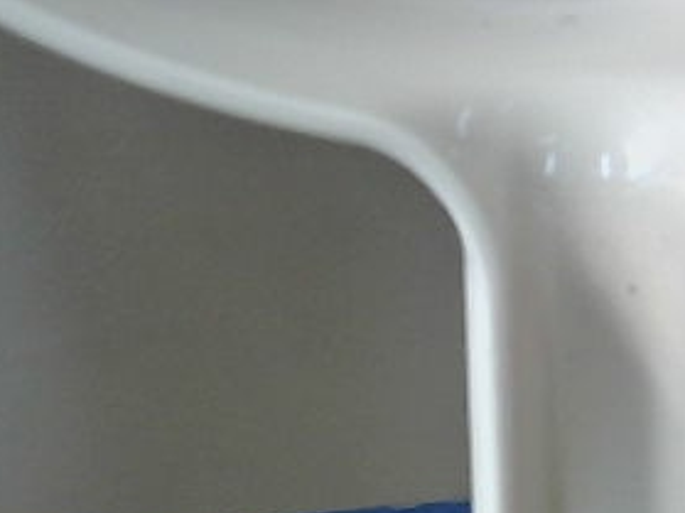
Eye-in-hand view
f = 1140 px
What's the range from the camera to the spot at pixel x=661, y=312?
13.8cm from the camera.
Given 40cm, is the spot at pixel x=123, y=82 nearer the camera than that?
Yes
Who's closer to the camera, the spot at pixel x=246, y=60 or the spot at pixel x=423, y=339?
The spot at pixel x=246, y=60 is closer to the camera.
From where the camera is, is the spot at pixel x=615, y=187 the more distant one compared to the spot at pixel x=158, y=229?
No
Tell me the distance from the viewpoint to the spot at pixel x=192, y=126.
Close to 21.5cm.
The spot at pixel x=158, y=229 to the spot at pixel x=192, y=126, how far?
Somewhere around 2.1cm.
